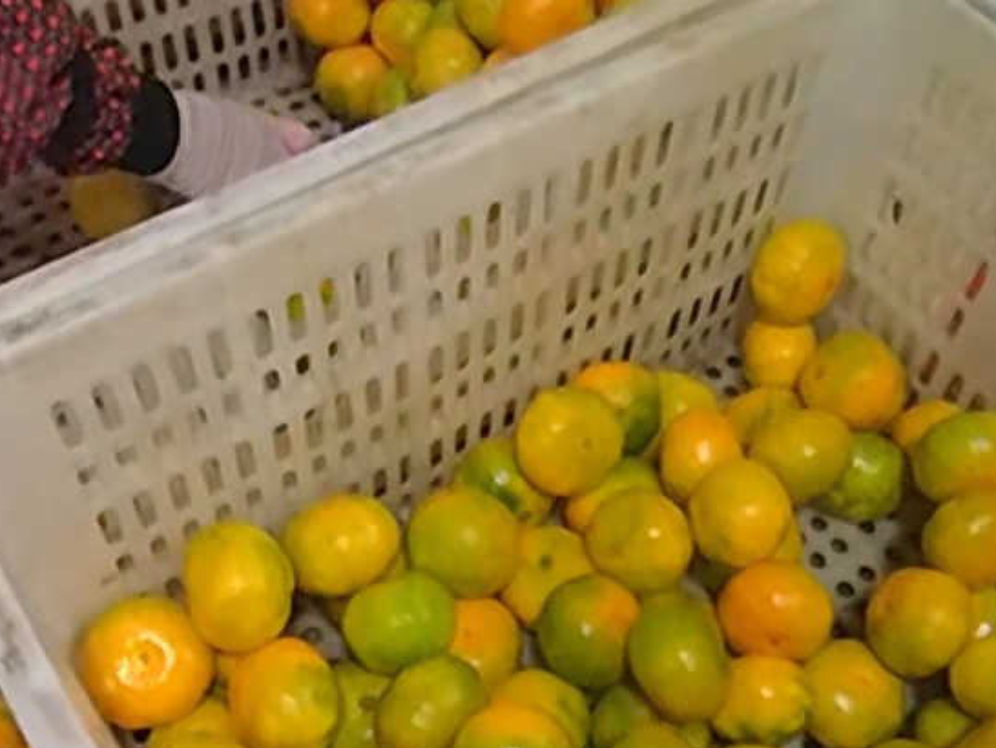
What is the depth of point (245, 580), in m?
0.616
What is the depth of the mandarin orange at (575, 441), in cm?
73.7
